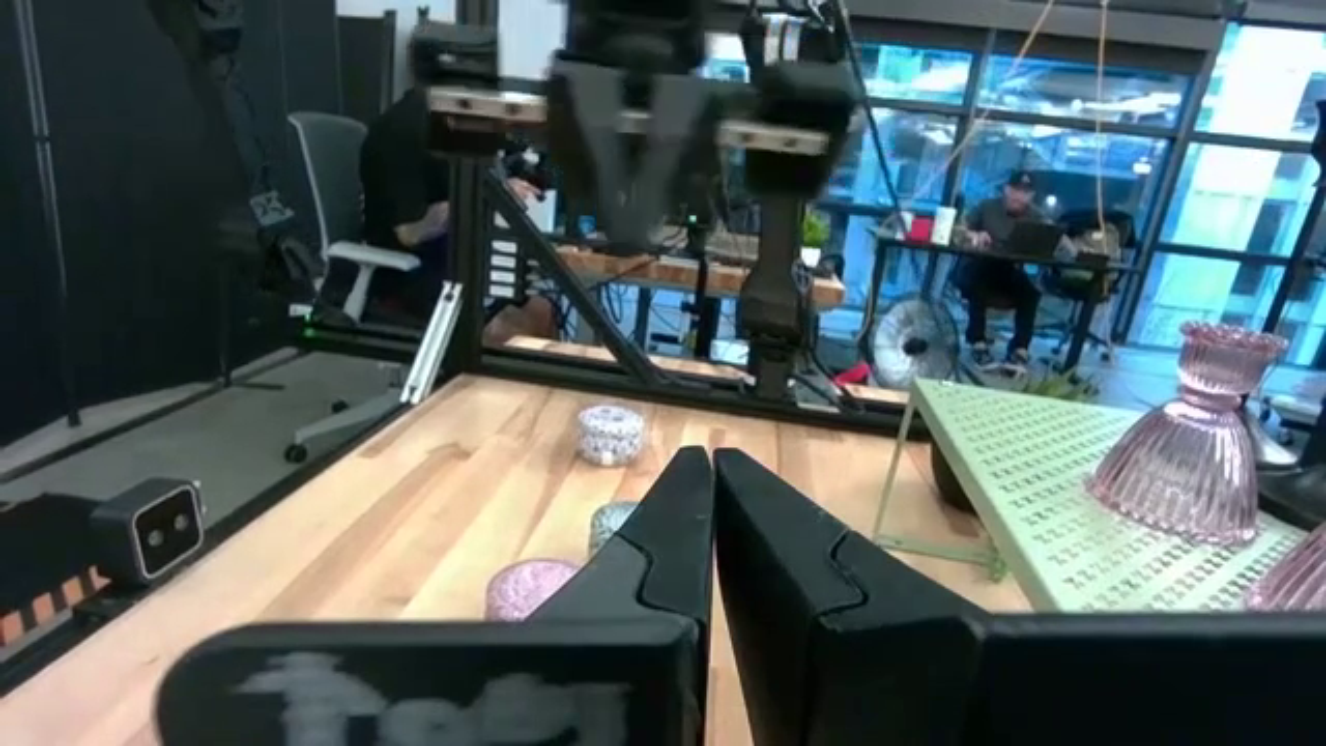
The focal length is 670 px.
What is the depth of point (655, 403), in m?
0.77
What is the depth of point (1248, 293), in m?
4.03
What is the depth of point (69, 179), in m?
2.13
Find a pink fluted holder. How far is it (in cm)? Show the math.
Position in the image: (1175, 473)
Edges: (1168, 530), (1201, 324)
Size in the image = √((1201 - 1168)² + (530 - 324)²) = 209 px
Real size ≈ 9.8 cm
Distance = focal length × real size / size in the image = 670 × 9.8 / 209 = 31.4 cm
